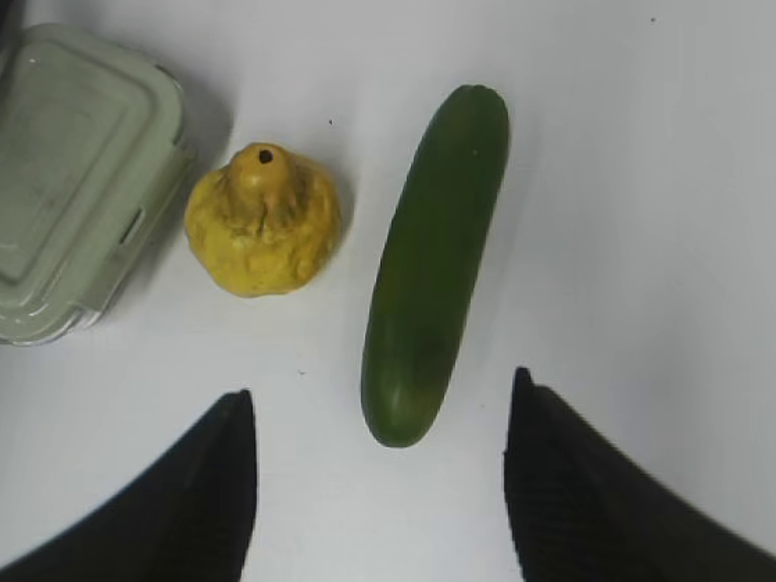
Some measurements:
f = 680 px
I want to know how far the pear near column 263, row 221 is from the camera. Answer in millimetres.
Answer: It's roughly 290 mm from the lens.
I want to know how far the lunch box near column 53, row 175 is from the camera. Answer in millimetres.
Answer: It's roughly 307 mm from the lens.
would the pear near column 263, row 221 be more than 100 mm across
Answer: no
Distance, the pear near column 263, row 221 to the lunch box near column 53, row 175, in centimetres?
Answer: The distance is about 10.0 cm.
